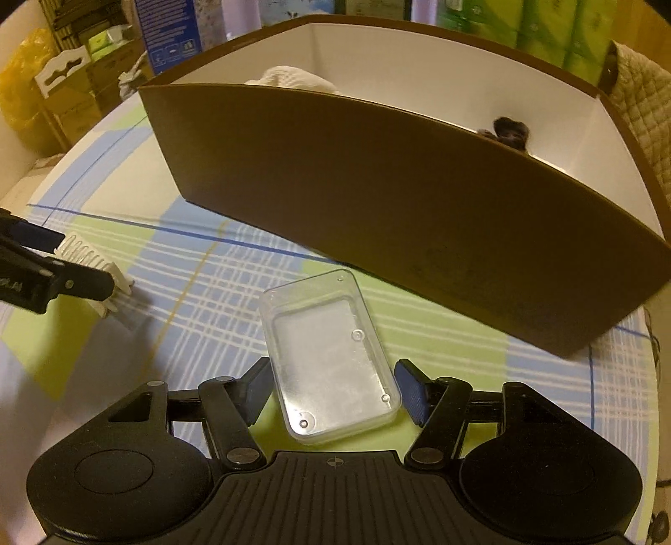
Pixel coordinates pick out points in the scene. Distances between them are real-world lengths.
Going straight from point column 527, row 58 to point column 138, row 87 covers 34 cm.
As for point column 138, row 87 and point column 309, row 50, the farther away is point column 309, row 50.
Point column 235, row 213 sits 23 cm from the camera.
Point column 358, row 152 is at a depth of 13 cm.
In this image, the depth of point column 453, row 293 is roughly 18 cm.
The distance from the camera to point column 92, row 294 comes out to 15 cm.
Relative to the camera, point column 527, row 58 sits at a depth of 20 cm.
